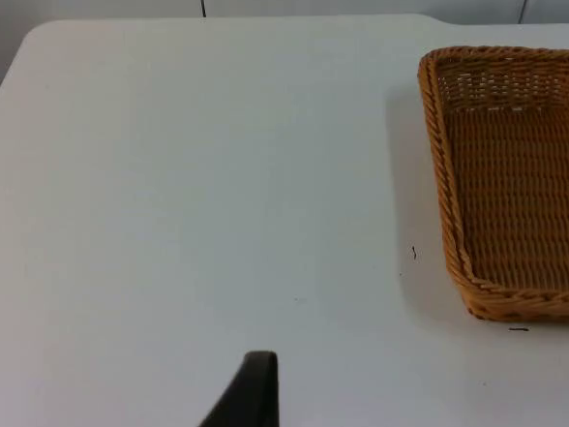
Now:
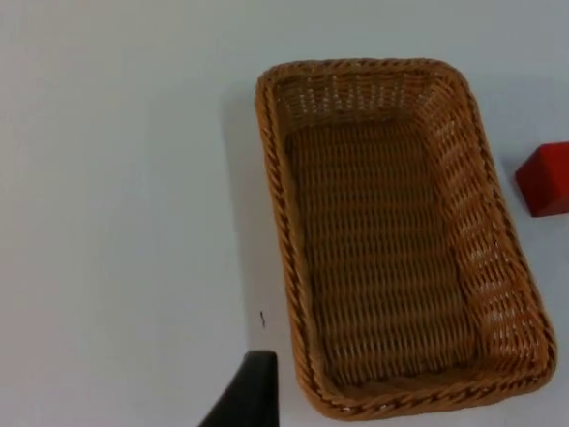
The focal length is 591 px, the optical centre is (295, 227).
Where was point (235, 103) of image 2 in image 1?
[398, 97]
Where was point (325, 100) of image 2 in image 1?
[481, 84]
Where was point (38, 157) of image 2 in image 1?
[235, 125]
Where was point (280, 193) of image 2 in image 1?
[437, 133]
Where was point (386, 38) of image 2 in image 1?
hidden
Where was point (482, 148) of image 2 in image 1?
out of view
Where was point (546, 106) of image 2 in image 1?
out of view
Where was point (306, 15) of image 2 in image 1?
[465, 40]
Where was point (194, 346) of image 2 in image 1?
[350, 263]
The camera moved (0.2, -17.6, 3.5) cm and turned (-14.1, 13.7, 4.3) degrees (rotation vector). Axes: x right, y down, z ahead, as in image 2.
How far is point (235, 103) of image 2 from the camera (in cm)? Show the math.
Match in image 1: (398, 97)
Lens distortion: small
Corrected for the turn = (398, 97) rotated by (14.1, -13.7, -4.3) degrees = (241, -68)
Shift in y = -68 − 103 = -171 px
Pixels from centre = -68 − 227 = -295 px
Depth = (focal length × move down − pixels from centre × move ahead) ÷ shift = (591 × (-17.6) − (-295) × 3.5) ÷ (-171) = (-10401.6 − (-1032.5)) ÷ (-171) = -9369.1 ÷ (-171) = 54.8 cm
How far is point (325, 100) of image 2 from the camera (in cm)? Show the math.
Match in image 1: (481, 84)
Lens distortion: small
Corrected for the turn = (481, 84) rotated by (14.1, -13.7, -4.3) degrees = (327, -82)
Shift in y = -82 − 100 = -182 px
Pixels from centre = -82 − 227 = -309 px
Depth = (focal length × move down − pixels from centre × move ahead) ÷ shift = (591 × (-17.6) − (-309) × 3.5) ÷ (-182) = (-10401.6 − (-1081.5)) ÷ (-182) = -9320.1 ÷ (-182) = 51.2 cm
